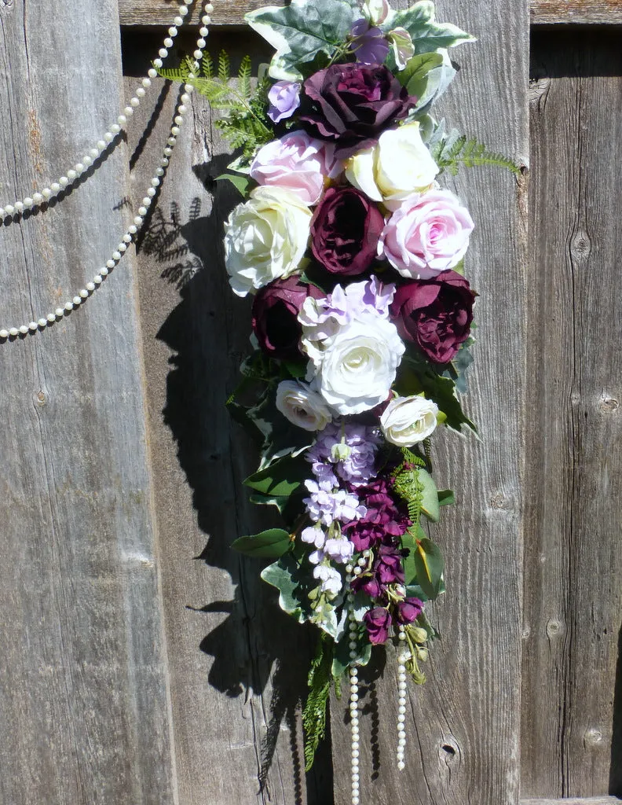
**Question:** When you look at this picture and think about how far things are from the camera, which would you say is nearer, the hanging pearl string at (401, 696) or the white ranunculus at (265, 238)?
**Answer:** the white ranunculus

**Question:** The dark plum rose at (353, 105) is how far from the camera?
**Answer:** 0.832 m

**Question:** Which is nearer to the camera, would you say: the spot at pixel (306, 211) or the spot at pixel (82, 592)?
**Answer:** the spot at pixel (306, 211)

